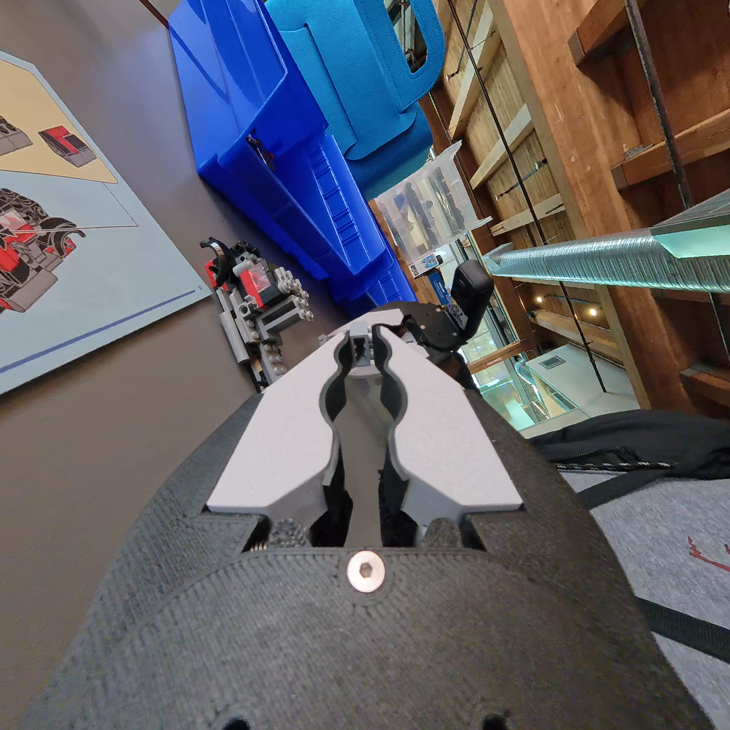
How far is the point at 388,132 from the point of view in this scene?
54.5cm

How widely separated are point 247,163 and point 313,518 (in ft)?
0.87

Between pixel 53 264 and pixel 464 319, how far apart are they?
343 millimetres

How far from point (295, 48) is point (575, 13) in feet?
13.47

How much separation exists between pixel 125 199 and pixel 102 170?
0.048 feet

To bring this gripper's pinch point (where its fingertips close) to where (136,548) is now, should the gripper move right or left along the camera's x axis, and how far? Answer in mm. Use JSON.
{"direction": "left", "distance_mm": 43}

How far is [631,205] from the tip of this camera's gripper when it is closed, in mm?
4461

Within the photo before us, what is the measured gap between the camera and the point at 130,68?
229mm

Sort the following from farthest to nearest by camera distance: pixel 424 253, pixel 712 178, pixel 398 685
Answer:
pixel 712 178 > pixel 424 253 > pixel 398 685

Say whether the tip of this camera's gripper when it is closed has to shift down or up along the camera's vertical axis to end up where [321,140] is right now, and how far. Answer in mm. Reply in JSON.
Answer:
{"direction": "up", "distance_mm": 339}

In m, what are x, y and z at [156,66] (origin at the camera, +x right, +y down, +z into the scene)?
(-0.185, -0.264, 0.271)

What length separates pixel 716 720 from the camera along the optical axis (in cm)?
15.4

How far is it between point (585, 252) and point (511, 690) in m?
3.83

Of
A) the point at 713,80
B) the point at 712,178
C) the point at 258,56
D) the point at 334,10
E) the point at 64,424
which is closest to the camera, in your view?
the point at 64,424

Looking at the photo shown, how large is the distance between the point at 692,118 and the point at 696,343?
2.31m

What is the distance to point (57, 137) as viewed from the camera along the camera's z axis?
0.14 m

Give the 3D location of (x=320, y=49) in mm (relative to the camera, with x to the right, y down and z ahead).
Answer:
(-74, -527, 512)

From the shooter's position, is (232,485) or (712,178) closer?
(232,485)

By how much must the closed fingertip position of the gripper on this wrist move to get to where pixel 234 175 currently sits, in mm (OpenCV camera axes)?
(-103, -133, 89)

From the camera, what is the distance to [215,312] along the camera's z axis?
0.19m

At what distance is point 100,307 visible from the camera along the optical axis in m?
0.12

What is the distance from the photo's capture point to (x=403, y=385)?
0.320 ft

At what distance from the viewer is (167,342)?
14.7 cm

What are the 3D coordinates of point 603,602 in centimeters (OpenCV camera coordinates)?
(3.9, 3.9, 5.0)

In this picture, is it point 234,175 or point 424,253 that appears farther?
point 424,253

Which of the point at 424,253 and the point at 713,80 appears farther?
the point at 713,80

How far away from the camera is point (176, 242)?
0.19 meters
